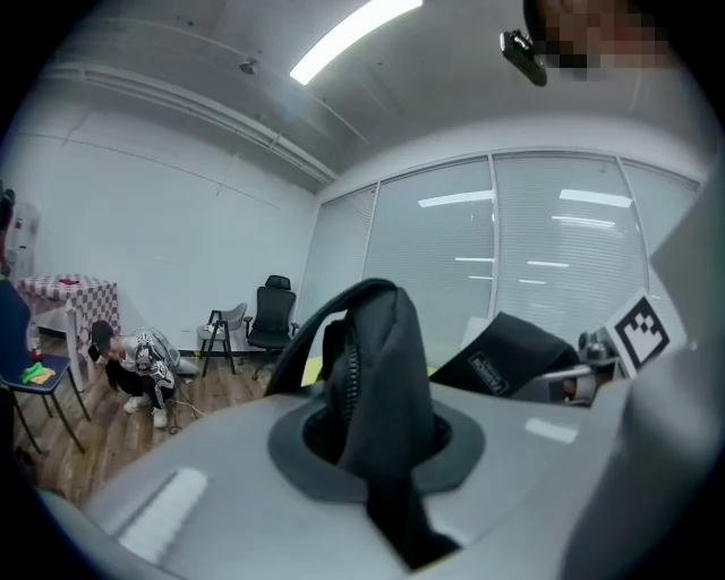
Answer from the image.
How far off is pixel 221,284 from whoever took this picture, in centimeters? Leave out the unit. 175.9
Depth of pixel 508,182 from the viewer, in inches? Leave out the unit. 35.4
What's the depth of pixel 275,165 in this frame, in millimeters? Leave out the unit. 2074
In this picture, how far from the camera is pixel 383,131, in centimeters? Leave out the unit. 183.8
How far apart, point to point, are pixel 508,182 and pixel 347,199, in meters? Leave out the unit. 1.750
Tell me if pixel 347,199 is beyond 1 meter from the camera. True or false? true
